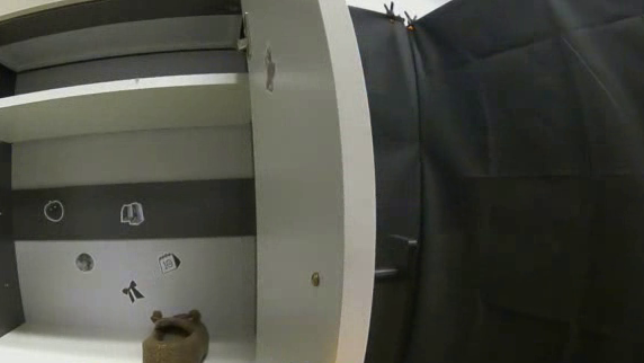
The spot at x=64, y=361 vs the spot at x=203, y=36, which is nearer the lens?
Closer: the spot at x=64, y=361
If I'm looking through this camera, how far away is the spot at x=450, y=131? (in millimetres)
That's 1136 mm.
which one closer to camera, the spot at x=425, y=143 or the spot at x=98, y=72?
The spot at x=98, y=72, by the look of it.
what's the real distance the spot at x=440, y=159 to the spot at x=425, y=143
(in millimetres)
The distance is about 101 mm.
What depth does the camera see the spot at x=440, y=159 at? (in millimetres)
About 1172 mm from the camera.
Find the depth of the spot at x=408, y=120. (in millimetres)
I'd say 1252 mm.
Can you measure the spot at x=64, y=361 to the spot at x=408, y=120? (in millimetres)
1245 mm or so.
